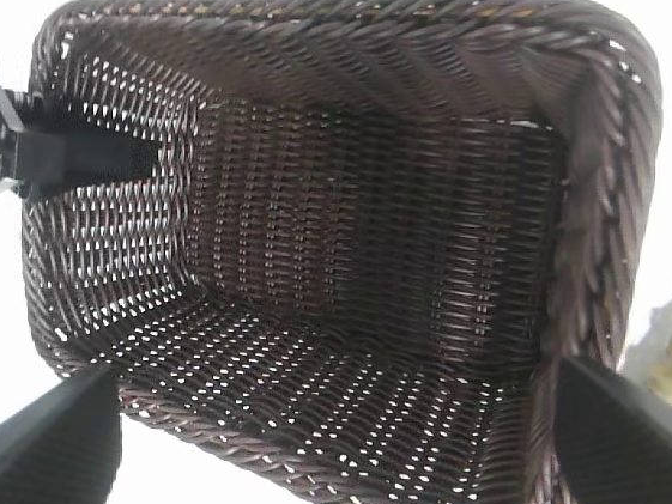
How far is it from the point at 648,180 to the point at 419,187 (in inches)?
6.14

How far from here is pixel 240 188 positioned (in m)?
0.371

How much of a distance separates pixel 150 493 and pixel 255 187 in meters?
0.218

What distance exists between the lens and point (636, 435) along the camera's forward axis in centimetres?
9.1

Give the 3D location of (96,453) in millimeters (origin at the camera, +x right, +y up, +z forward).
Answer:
(-44, -37, 112)

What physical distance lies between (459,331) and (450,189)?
0.239ft

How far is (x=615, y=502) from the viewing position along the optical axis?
0.324 ft

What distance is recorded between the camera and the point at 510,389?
0.299 metres

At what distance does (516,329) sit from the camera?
0.303 m

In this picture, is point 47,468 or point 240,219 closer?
point 47,468

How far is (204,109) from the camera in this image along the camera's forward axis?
14.60 inches

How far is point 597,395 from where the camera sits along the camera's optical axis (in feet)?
0.336

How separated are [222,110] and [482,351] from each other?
0.206m

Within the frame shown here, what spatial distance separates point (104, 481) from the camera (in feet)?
0.378

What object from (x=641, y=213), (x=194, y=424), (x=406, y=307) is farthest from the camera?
(x=406, y=307)

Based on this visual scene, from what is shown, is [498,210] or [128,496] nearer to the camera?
[498,210]

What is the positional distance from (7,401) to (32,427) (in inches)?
17.34

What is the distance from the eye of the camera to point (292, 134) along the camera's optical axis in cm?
35.8

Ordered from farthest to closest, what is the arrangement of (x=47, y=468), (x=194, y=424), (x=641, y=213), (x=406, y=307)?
(x=406, y=307) > (x=194, y=424) > (x=641, y=213) > (x=47, y=468)

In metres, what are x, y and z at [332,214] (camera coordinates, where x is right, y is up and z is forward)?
(-0.002, 0.021, 0.346)

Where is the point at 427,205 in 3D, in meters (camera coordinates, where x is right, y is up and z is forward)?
(0.048, 0.025, 0.324)

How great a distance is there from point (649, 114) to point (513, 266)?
0.450 ft

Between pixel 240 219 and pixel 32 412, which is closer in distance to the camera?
pixel 32 412
